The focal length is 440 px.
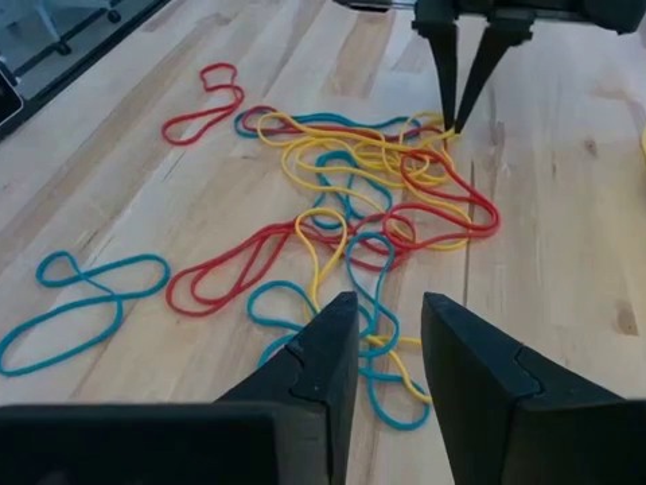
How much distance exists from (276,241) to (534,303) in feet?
0.498

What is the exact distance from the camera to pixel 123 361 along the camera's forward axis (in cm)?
22.9

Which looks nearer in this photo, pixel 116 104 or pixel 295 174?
pixel 295 174

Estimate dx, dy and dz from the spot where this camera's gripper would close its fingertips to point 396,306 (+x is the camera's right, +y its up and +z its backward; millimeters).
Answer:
(21, -16, -127)

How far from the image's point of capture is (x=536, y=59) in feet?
1.269

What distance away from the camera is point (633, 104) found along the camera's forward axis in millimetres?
332

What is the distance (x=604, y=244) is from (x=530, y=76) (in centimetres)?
19.2

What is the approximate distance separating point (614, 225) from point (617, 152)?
7.5 centimetres

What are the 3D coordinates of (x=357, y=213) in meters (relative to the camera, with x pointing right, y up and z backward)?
(0.022, 0.018, -0.279)

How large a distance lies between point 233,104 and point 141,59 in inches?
5.34

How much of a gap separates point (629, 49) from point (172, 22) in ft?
1.544

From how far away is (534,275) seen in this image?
23.9cm

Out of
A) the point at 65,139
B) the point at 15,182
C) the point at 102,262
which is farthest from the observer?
the point at 65,139

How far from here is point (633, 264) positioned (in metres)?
0.238

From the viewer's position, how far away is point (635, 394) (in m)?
0.193

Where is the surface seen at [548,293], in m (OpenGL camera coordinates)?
(0.123, -0.028, -0.232)

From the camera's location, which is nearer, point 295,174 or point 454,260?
point 454,260

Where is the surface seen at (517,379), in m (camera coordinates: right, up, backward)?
(0.029, -0.020, -0.063)

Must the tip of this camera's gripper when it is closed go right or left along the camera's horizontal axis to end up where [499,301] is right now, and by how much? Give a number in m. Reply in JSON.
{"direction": "right", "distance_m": 0.077}

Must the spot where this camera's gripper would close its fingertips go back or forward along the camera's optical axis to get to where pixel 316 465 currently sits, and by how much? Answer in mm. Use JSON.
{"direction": "back", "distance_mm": 56}

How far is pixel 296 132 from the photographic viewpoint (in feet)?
1.117

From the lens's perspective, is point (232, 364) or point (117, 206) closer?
point (232, 364)

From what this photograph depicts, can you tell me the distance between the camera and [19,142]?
14.24 inches

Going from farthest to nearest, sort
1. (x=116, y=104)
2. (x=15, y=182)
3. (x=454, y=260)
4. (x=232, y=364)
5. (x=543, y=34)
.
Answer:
(x=543, y=34), (x=116, y=104), (x=15, y=182), (x=454, y=260), (x=232, y=364)

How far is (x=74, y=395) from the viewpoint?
220 mm

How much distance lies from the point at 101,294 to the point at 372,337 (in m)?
0.155

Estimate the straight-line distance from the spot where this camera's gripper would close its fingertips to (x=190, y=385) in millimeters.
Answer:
147
